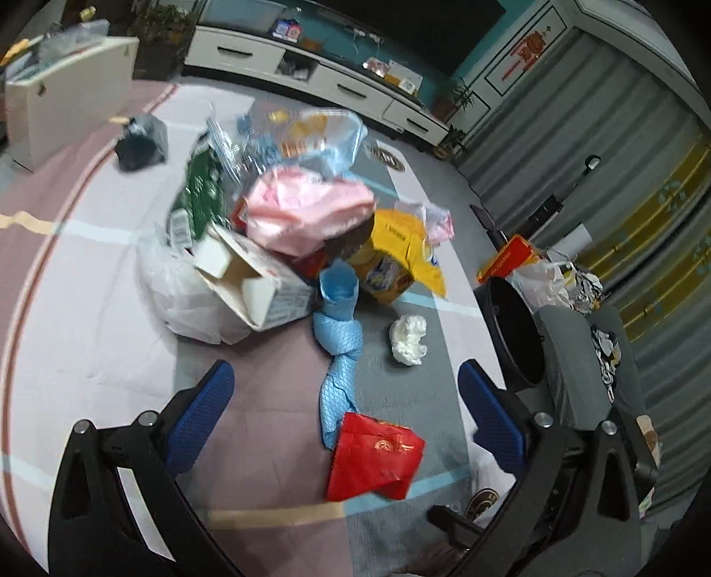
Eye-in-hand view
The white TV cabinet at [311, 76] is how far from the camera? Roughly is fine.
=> 138 centimetres
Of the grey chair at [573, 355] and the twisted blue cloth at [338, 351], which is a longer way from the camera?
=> the grey chair
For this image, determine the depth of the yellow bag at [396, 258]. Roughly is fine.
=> 19 centimetres
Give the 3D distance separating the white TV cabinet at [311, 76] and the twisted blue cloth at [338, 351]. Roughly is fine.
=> 184 centimetres
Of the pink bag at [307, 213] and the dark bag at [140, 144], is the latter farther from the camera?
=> yes
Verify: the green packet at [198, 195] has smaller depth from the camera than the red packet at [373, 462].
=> no
